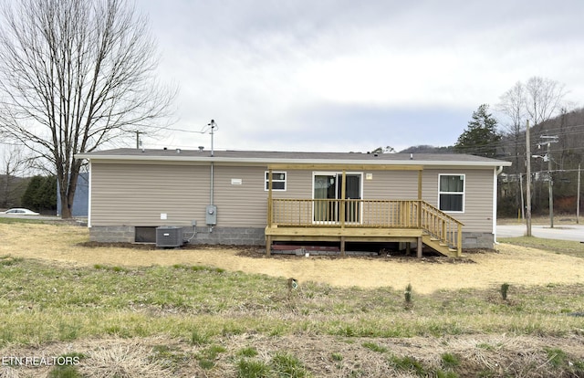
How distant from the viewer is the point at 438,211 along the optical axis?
10.5 metres

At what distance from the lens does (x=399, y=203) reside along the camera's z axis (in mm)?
11000

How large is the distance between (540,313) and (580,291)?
2.40 metres

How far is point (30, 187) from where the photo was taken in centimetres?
3459

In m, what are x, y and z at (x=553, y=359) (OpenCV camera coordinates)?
(2.26, 1.47, 3.09)

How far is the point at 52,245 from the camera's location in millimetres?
10414

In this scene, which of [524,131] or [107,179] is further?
[524,131]

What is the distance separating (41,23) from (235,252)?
18.8m

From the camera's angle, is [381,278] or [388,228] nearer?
[381,278]

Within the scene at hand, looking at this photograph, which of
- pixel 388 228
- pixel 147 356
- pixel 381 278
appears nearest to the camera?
pixel 147 356

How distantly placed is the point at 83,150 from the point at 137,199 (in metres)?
12.2

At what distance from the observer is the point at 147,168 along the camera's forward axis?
1127 centimetres

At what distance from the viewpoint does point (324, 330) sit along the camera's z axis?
3.76m

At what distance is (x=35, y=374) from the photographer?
2.53 m

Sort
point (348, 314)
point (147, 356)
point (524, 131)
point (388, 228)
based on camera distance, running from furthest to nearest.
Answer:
point (524, 131) > point (388, 228) > point (348, 314) > point (147, 356)

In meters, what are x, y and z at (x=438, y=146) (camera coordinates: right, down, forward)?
(18.72, -5.42, 45.81)

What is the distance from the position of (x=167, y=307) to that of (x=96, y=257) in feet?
15.9

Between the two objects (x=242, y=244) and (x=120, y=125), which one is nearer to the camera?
(x=242, y=244)

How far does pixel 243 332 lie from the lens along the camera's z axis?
3.55 m

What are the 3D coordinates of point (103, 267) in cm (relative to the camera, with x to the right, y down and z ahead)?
(-406, 168, 772)

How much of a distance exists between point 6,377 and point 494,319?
4.98 m

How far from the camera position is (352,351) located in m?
3.10

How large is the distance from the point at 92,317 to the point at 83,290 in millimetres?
1892
